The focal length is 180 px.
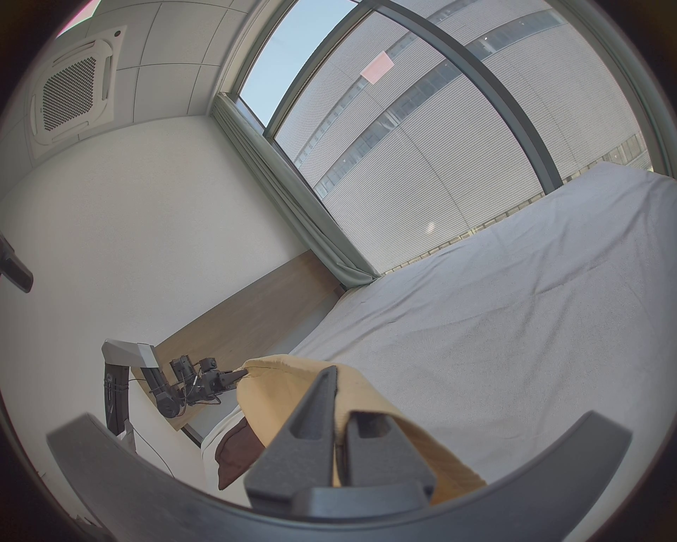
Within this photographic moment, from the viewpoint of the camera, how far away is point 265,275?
119.6 centimetres

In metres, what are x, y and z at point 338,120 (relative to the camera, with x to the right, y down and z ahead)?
(0.011, -1.065, 1.074)

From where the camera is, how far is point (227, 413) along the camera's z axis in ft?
2.31

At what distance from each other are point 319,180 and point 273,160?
1.381 ft

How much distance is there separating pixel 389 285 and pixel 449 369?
726 millimetres

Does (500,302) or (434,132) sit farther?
(434,132)

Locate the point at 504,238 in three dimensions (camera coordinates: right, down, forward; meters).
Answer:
(0.679, -0.133, 0.571)

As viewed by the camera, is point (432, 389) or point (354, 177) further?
point (354, 177)

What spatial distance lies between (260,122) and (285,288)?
169.6 centimetres

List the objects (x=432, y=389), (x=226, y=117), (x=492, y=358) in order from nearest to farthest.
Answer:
1. (x=492, y=358)
2. (x=432, y=389)
3. (x=226, y=117)

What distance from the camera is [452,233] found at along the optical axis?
103.1 centimetres

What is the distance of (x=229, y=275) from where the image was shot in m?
1.09

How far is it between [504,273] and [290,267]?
4.085ft

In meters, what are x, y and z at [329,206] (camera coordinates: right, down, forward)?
(-0.062, -0.512, 1.414)

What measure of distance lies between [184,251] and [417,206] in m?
1.53

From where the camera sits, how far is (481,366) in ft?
0.87

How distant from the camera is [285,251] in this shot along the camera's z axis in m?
1.44

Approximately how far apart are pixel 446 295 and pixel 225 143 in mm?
2241

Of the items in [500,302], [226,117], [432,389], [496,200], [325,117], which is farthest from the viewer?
[226,117]

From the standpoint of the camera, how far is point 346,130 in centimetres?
108.1

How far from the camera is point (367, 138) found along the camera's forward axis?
3.421 ft

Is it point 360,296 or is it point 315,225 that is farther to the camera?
point 315,225

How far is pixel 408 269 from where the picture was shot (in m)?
1.08
